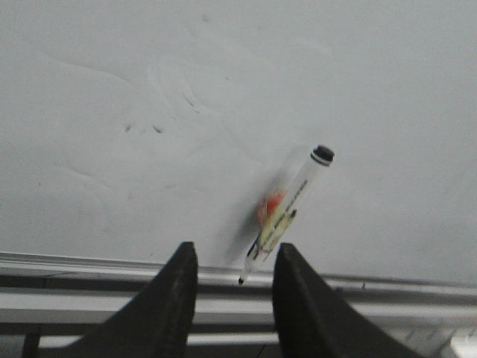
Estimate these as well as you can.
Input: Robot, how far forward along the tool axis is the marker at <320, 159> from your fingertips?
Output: About 13.7 centimetres.
